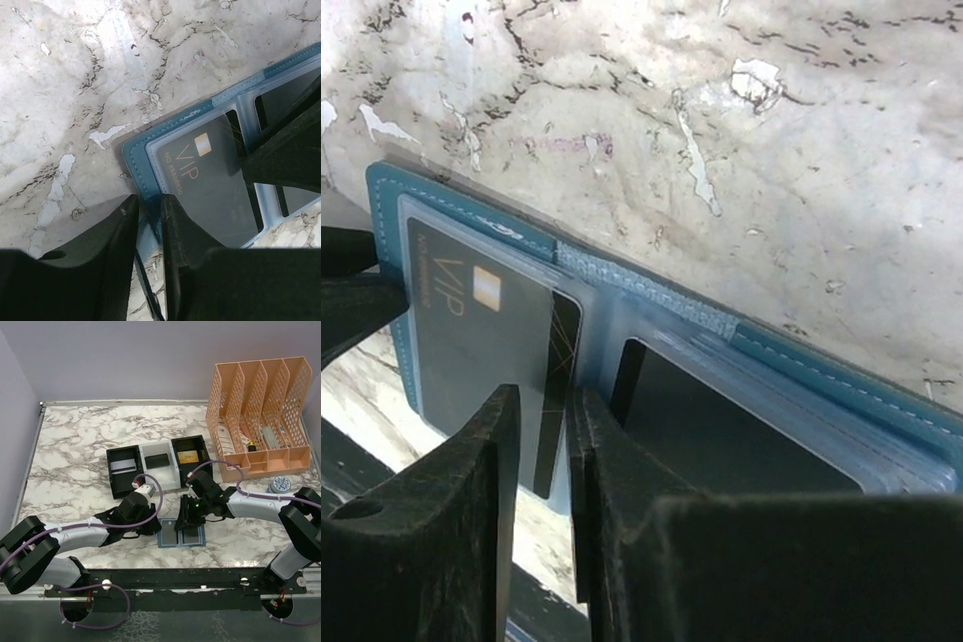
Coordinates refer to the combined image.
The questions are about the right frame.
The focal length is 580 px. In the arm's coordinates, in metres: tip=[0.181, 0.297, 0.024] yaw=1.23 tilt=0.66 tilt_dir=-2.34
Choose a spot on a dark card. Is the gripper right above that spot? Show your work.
Dark card: pixel (722, 429)
Where the gripper would land: (556, 385)
Error right in the image ≈ 0.045 m
Error up in the image ≈ 0.011 m, after correcting for the viewing angle (in raw pixels, the point is below the landing spot)
Image right, in the arm's axes = (cos(yaw), sin(yaw)) = (cos(1.23), sin(1.23)) = (0.334, 0.942)
Image up, in the arm's axes = (-sin(yaw), cos(yaw)) = (-0.942, 0.334)
Move = error right × image right + error up × image up = 0.045 × (0.334, 0.942) + 0.011 × (-0.942, 0.334) = (0.005, 0.046) m
New position = tip + move = (0.181, 0.297) + (0.005, 0.046) = (0.186, 0.343) m
Distance to move = √(0.005² + 0.046²) = 0.046 m
Lined up (within 0.02 m)? 0.046 ≥ 0.02, so no
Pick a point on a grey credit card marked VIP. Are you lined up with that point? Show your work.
Grey credit card marked VIP: pixel (467, 350)
Where the gripper would land: (556, 385)
Error right in the image ≈ -0.032 m
Error up in the image ≈ -0.003 m
Image right, in the arm's axes = (cos(yaw), sin(yaw)) = (cos(1.23), sin(1.23)) = (0.334, 0.942)
Image up, in the arm's axes = (-sin(yaw), cos(yaw)) = (-0.942, 0.334)
Move = error right × image right + error up × image up = -0.032 × (0.334, 0.942) + (-0.003) × (-0.942, 0.334) = (-0.008, -0.031) m
New position = tip + move = (0.181, 0.297) + (-0.008, -0.031) = (0.173, 0.266) m
Distance to move = √((-0.008)² + (-0.031)²) = 0.032 m
Lined up (within 0.02 m)? 0.032 ≥ 0.02, so no
